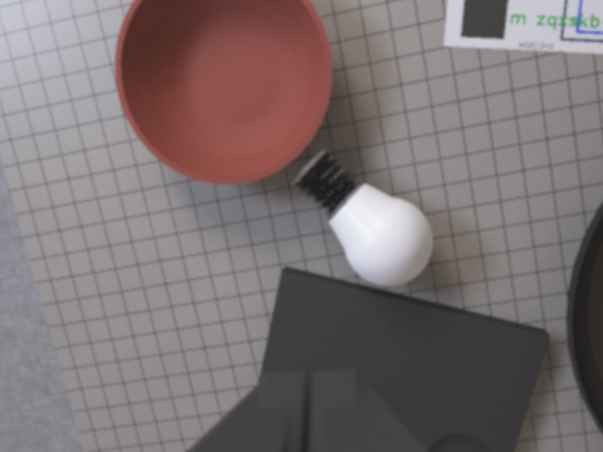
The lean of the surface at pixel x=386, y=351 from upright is 90 degrees.
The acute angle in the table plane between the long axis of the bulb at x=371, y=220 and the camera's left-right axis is 42 degrees.
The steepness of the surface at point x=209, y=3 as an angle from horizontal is 42 degrees.
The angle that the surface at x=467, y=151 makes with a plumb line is 90 degrees.
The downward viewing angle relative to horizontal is 77 degrees.
